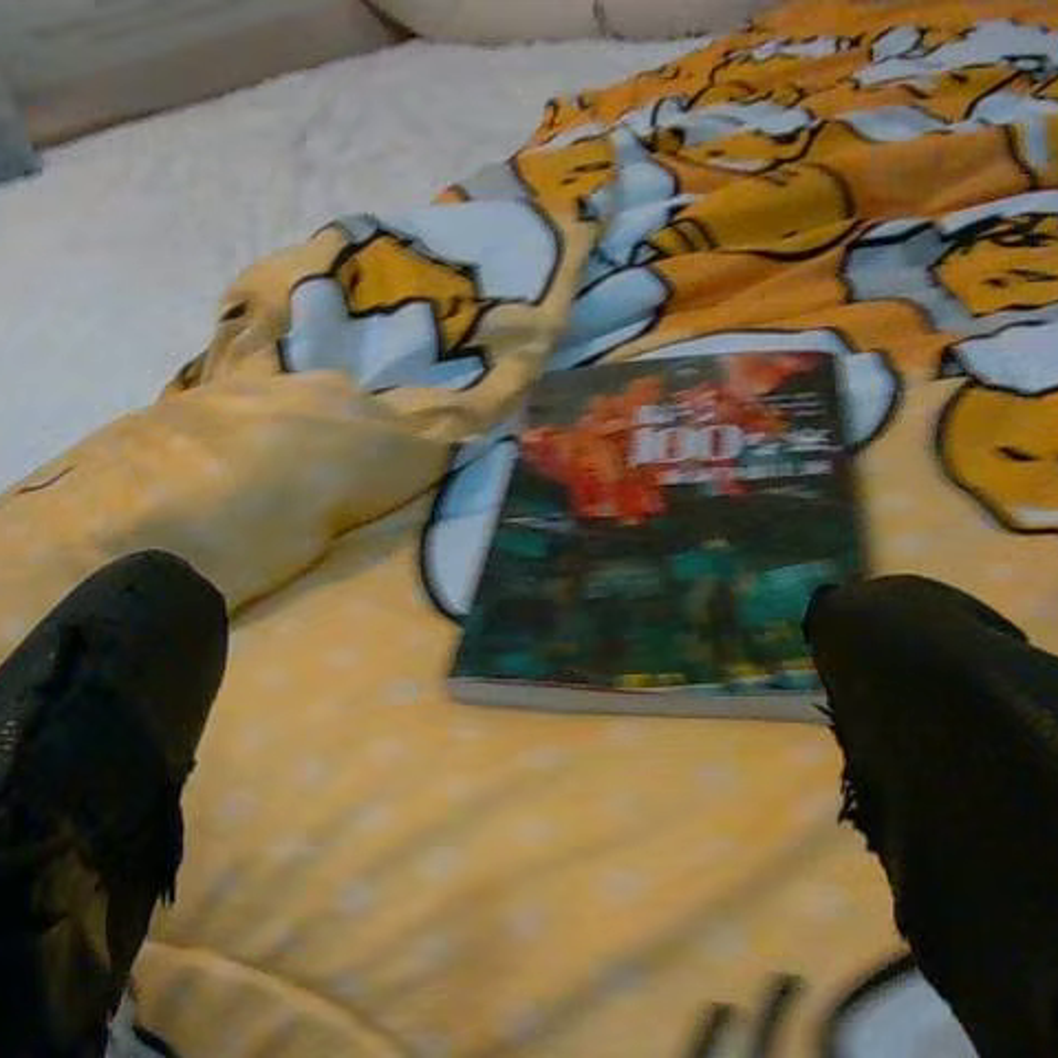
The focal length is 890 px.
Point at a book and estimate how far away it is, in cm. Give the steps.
Position in the image: (679, 508)
Edge pixels: (498, 524), (859, 537)
Span in pixels = sqrt((859 - 498)^2 + (537 - 524)^2) = 361 px
Physical span ≈ 13.5 cm
Depth = focal length * physical span / span in pixels = 890 * 13.5 / 361 = 33.3 cm
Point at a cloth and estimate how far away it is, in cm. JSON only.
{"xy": [900, 188], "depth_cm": 56.3}
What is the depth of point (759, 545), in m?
0.322
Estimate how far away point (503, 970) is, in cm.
23.8
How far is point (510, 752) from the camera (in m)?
0.284
